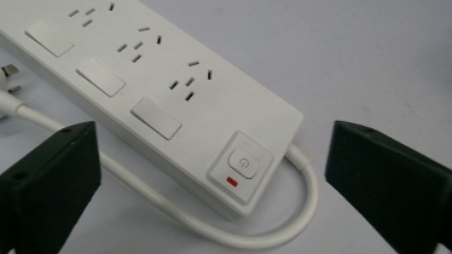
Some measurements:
[request] Does a 3 cm opening suffice to grasp the power button at 243,162 across its width? True or false?
[reply] True.
[request] How much does the power button at 243,162 measure along its longest side?
[reply] Roughly 1.8 cm.
[request] In the actual world, the switch at 45,34 is how far from the power strip at 191,111?
[reply] Roughly 10.8 cm.
